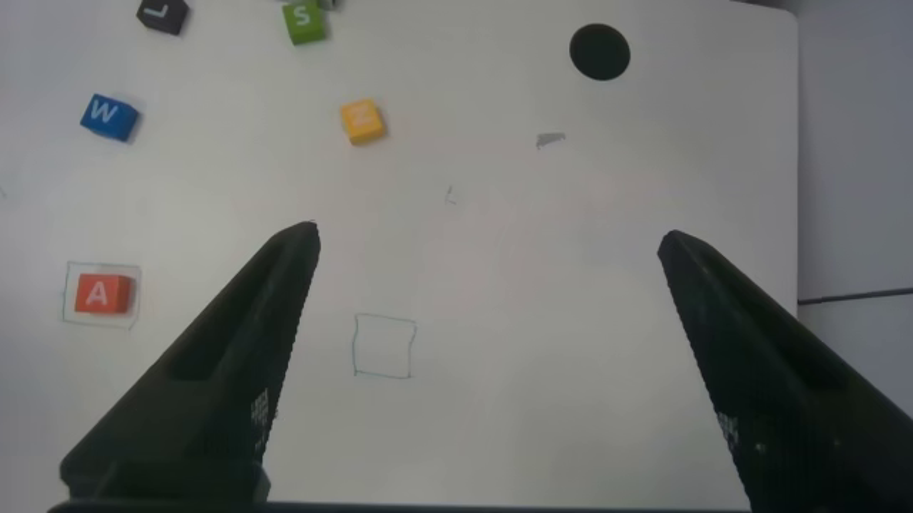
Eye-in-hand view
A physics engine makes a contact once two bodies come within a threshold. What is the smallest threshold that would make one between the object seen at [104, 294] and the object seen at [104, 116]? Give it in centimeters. 11.3 centimeters
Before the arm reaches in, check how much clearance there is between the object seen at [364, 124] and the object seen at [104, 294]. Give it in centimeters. 20.8 centimeters
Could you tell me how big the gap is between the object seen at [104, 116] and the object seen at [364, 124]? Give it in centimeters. 16.7 centimeters
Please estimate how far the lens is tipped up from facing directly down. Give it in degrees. 11 deg
